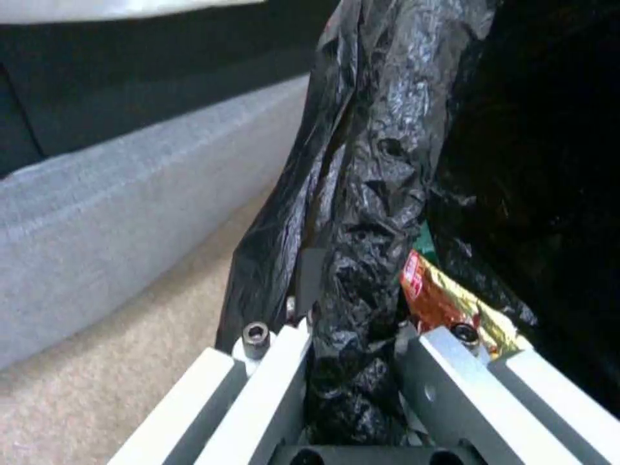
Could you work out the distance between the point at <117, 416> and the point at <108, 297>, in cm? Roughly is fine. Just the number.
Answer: 11
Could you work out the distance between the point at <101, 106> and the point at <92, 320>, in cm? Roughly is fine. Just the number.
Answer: 22
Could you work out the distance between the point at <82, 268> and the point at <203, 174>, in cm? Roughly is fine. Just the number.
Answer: 15
